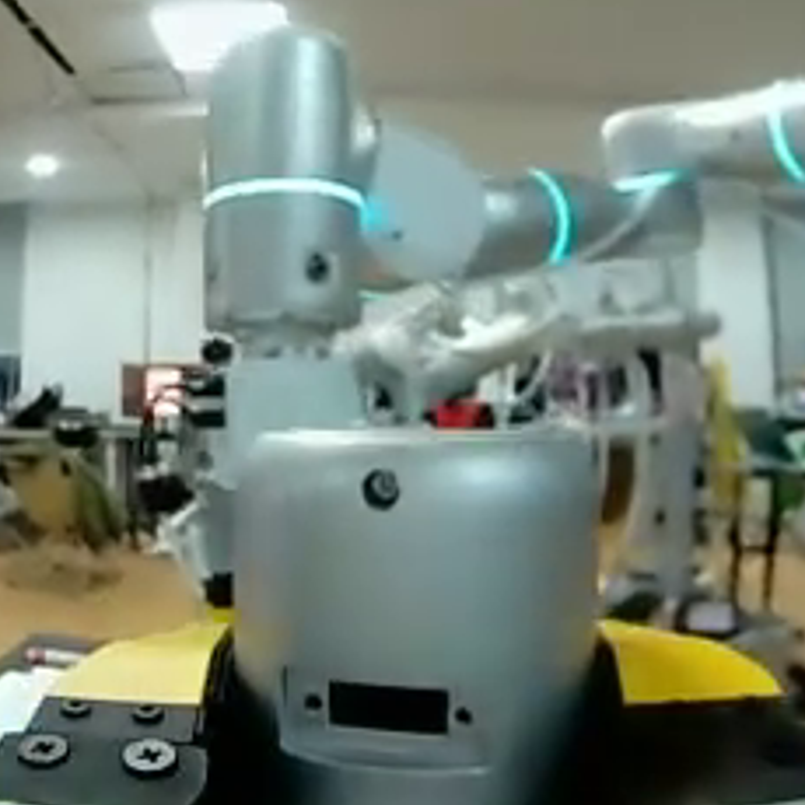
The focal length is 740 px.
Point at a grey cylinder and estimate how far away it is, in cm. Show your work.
Position in the image: (281, 201)
Opposite edges: (208, 182), (358, 182)
Apparent size = 358 − 208 = 150 px
Physical size ≈ 8.9 cm
Distance = focal length × physical size / apparent size = 740 × 8.9 / 150 = 43.9 cm
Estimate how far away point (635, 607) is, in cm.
218.5
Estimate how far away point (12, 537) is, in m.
3.850
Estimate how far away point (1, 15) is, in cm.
264.6
